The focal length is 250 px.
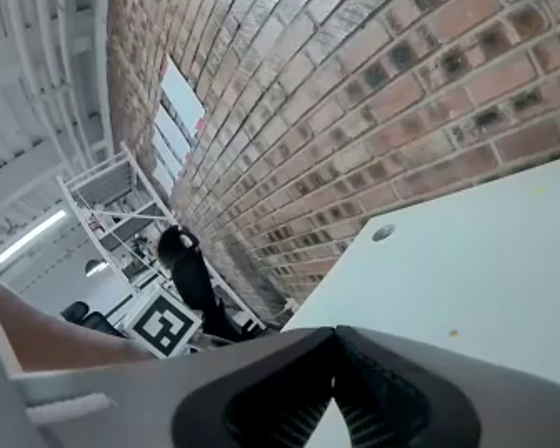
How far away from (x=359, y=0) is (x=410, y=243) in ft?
1.529

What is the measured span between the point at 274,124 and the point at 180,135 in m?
0.691

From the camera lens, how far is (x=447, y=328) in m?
0.218

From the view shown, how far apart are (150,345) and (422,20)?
23.92 inches

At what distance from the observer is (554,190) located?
0.222m

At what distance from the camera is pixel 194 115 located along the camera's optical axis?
0.997 m

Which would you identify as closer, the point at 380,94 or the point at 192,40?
the point at 380,94

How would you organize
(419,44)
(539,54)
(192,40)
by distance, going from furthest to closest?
(192,40) > (419,44) > (539,54)

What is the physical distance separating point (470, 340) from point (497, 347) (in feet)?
0.094

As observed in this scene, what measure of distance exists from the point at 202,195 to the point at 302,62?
1.049 metres

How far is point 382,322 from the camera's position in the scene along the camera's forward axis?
30.0 cm

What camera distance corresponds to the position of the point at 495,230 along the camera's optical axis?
0.267 meters

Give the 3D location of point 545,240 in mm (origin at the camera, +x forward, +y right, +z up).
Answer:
(188, 295, -26)

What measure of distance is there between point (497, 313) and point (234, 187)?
103.3cm

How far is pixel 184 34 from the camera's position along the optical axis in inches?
29.43

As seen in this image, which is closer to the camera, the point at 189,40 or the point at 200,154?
the point at 189,40

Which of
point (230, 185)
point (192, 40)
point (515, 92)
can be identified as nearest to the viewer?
point (515, 92)

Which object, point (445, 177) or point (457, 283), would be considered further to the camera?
point (445, 177)

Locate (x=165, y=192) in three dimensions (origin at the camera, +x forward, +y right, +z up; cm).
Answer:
(197.4, -90.8, 23.8)

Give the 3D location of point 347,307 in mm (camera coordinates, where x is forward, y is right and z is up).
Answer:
(385, 104, -135)

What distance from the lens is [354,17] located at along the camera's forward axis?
37.6cm

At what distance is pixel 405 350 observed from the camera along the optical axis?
0.077 meters

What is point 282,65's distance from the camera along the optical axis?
0.561 metres
